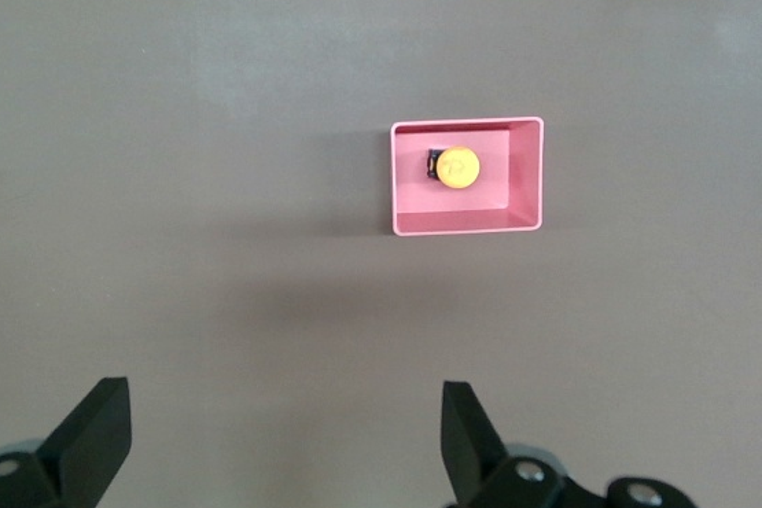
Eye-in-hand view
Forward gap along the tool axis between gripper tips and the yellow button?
0.334 meters.
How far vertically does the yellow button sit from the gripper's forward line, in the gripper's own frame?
0.054 meters up.
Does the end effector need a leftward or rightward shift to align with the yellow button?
Right.
